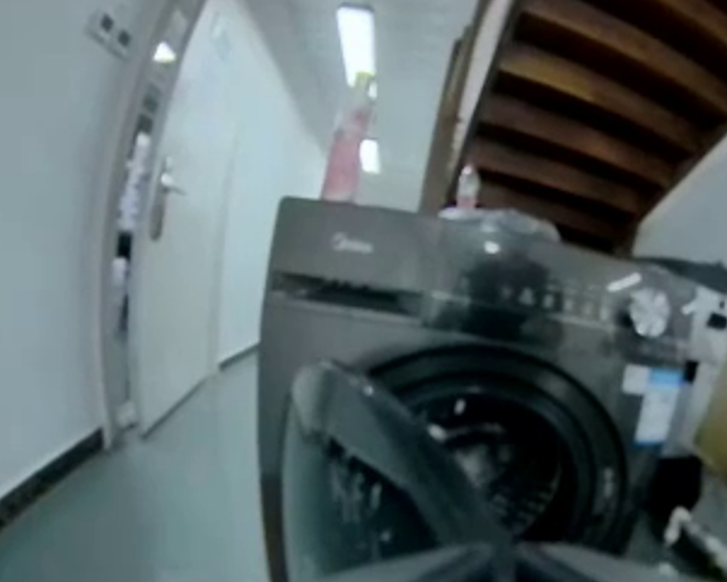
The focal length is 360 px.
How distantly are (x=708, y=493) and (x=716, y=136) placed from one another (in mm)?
1758

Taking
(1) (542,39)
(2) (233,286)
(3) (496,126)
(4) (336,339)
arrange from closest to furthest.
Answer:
(4) (336,339) < (1) (542,39) < (3) (496,126) < (2) (233,286)

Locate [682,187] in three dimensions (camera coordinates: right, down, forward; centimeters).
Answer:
(181.4, -74.4, 163.8)

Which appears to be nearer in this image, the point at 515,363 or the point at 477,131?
the point at 515,363

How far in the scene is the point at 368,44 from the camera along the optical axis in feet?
7.448

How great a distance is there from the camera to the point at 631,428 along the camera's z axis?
14.71 inches

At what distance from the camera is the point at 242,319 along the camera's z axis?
2.817 metres

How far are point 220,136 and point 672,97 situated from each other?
2.264 m

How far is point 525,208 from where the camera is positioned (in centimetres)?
207.7

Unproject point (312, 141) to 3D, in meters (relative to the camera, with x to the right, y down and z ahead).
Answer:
(-0.570, -1.551, 3.948)

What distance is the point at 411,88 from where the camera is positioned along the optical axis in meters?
3.111

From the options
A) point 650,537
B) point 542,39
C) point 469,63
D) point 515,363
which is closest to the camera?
point 515,363

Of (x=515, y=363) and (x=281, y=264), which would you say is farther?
(x=281, y=264)

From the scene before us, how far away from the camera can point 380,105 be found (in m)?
3.555

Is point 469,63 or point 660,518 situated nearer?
point 660,518

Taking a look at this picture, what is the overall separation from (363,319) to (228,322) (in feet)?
7.611

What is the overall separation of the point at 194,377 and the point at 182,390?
0.157 metres

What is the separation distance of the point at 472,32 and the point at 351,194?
189.3 cm

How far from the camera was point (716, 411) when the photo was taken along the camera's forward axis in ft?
2.094

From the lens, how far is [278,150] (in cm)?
300.0

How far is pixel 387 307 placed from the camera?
431mm

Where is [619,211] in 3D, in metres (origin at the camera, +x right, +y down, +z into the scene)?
(1.539, -0.581, 1.917)

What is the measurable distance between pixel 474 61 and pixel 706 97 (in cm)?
115.0
